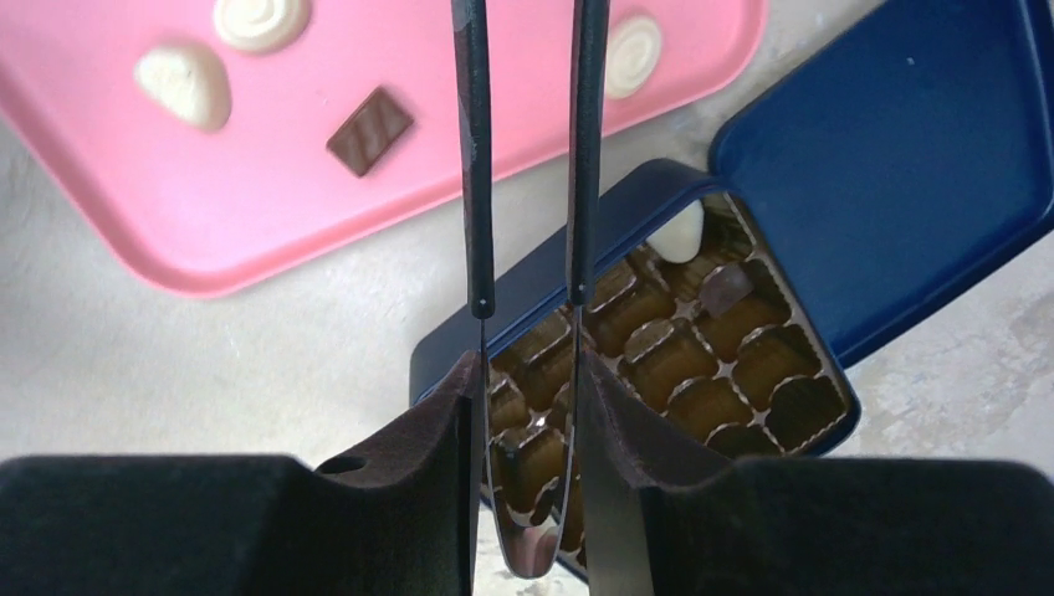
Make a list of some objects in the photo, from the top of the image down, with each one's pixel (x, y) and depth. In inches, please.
white chocolate: [634, 47], 9.2 in
white chocolate: [189, 81], 8.0 in
dark blue lid: [907, 162], 11.8 in
pink tray: [192, 212], 9.3 in
white chocolate: [678, 240], 10.3 in
brown chocolate tray: [717, 344], 10.5 in

